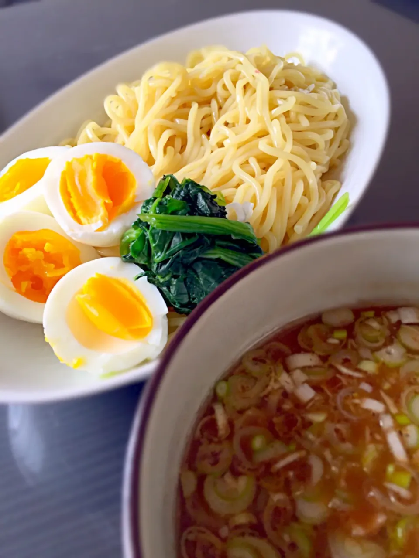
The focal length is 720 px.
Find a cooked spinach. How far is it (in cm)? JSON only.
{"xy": [187, 243], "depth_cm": 26.7}
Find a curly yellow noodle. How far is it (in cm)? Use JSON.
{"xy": [236, 133], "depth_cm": 31.8}
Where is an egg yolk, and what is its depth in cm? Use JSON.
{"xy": [38, 261], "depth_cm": 28.2}
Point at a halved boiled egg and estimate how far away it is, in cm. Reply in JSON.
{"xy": [105, 317], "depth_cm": 26.1}
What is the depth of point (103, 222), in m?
0.280
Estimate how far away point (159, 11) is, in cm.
41.7
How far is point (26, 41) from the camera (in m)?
0.407
